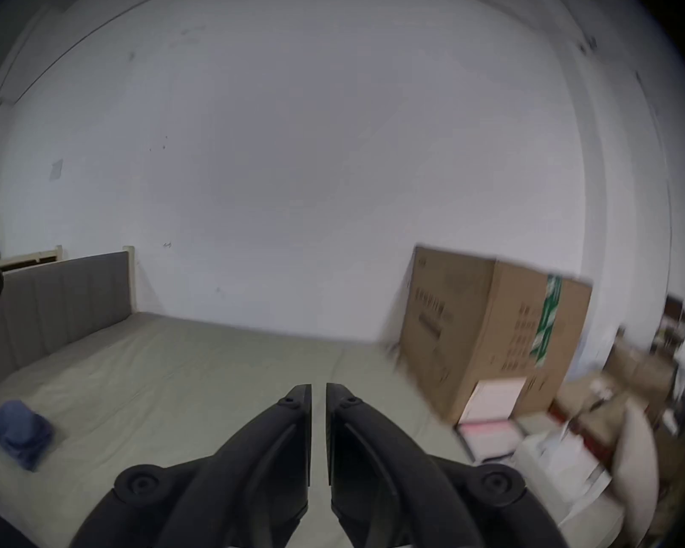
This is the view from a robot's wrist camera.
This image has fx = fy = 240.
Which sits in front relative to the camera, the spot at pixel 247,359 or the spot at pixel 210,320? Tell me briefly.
Closer: the spot at pixel 247,359
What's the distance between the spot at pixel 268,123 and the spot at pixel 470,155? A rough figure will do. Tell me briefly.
Roughly 101cm.
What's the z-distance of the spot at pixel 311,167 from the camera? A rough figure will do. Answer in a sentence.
It's roughly 103cm from the lens.
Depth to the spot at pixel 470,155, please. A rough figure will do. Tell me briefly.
Somewhere near 105cm.
